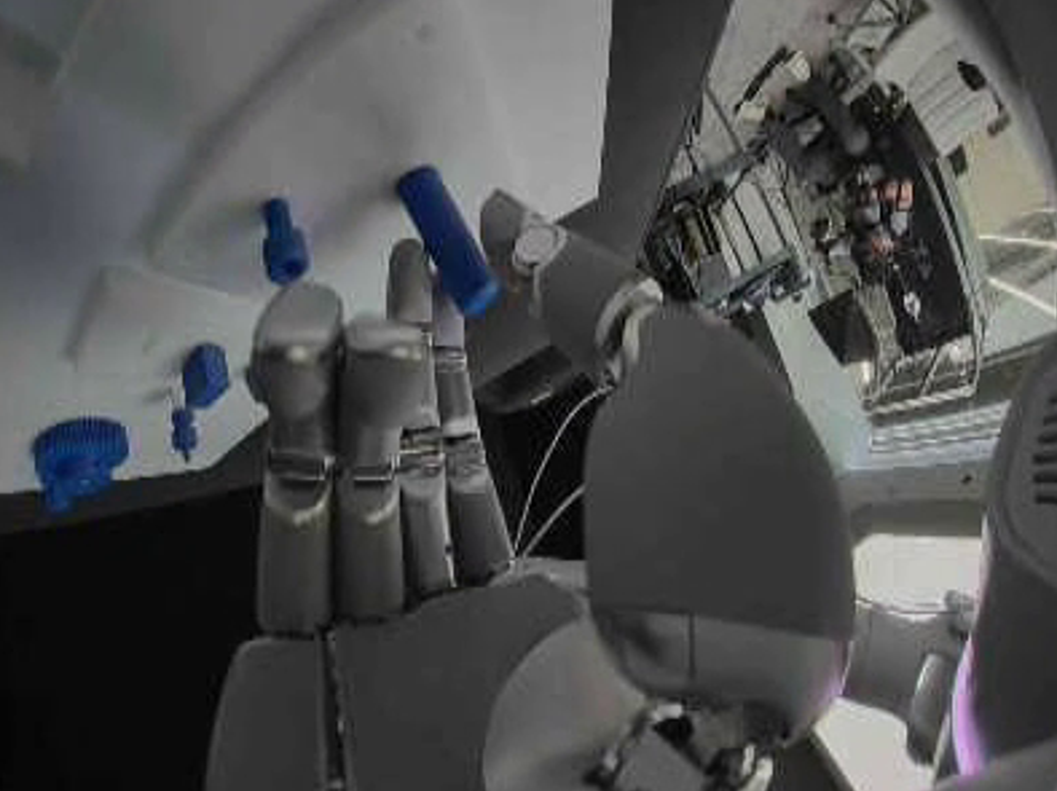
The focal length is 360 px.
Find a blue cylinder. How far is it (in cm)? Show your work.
Location: (462, 272)
Endpoints: (412, 169), (482, 308)
Size in pixels = sqrt((482 - 412)**2 + (308 - 169)**2) = 156 px
Actual size ~ 4.8 cm
Distance = focal length * actual size / size in pixels = 360 * 4.8 / 156 = 11.1 cm
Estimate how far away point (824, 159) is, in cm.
160.9
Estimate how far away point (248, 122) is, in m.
0.07
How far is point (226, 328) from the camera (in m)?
0.13
